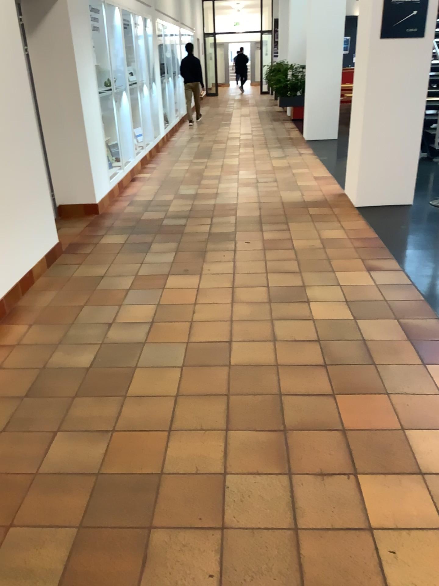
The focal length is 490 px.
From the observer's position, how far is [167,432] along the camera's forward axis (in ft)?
7.03

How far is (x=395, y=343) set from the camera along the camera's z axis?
2.73m

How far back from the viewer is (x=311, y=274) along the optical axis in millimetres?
3641

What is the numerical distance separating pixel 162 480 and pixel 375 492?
80 centimetres

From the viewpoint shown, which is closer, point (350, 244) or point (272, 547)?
point (272, 547)

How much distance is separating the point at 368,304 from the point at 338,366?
77 cm

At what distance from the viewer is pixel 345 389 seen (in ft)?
7.80

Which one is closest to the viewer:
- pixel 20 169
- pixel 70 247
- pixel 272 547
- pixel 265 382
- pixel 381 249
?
pixel 272 547

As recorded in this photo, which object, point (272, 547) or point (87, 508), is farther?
point (87, 508)

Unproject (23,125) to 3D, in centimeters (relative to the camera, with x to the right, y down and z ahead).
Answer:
(-139, -114, 346)

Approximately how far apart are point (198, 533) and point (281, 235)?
313 centimetres

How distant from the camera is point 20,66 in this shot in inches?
134

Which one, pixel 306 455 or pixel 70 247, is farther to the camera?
pixel 70 247

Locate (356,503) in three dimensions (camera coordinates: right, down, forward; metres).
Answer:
(0.50, 0.78, 1.76)

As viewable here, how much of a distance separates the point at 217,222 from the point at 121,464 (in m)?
3.18

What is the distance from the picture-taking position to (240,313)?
3131mm

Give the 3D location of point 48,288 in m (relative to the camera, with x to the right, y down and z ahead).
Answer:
(-1.26, 0.01, 3.62)

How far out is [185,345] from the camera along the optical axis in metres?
2.81

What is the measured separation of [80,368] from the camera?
263cm

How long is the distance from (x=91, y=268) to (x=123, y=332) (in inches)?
45.5

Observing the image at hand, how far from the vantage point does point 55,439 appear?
2125mm

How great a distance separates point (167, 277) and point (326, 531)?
236cm

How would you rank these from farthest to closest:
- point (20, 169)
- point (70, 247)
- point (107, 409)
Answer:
1. point (70, 247)
2. point (20, 169)
3. point (107, 409)
